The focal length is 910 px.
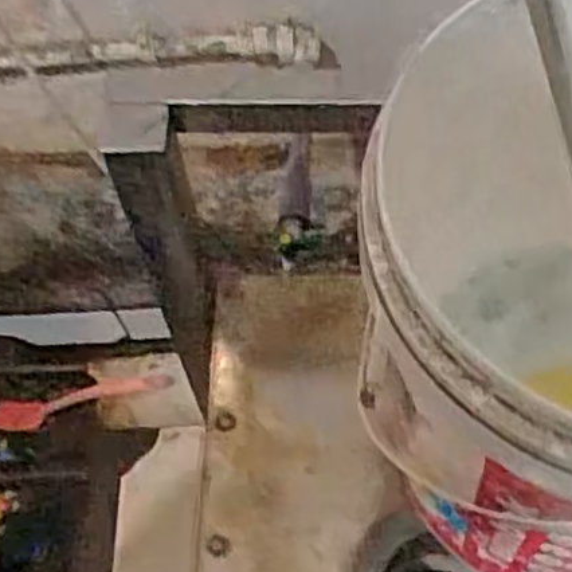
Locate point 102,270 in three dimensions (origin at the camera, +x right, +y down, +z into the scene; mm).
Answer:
(-250, -17, 1347)

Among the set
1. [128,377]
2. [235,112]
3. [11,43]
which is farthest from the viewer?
[128,377]

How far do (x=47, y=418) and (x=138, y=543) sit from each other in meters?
0.363

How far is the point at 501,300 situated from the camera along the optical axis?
704mm

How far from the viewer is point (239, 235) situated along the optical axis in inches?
52.76

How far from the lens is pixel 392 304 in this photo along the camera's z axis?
41.9cm

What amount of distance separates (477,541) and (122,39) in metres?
0.705

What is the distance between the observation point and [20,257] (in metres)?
1.362

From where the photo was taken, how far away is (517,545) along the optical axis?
0.532 m

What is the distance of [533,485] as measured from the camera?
445 millimetres

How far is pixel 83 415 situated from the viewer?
1635mm

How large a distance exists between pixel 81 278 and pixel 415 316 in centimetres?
102.5

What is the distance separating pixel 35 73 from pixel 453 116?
59.8 cm

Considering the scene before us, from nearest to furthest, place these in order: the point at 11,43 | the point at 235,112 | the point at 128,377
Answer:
the point at 235,112, the point at 11,43, the point at 128,377

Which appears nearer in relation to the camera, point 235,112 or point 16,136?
point 235,112

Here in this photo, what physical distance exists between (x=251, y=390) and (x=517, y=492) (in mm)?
323

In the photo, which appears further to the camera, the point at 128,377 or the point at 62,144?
the point at 128,377

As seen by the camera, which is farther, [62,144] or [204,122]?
[62,144]

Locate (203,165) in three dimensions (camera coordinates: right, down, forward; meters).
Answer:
(-0.103, -0.154, 1.257)

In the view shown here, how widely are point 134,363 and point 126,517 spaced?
11.45 inches

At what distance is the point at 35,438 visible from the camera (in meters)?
1.665

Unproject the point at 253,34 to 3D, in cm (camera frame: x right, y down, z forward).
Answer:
(-3.1, -27.3, 105.3)

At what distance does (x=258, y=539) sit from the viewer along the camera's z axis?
66.9 cm
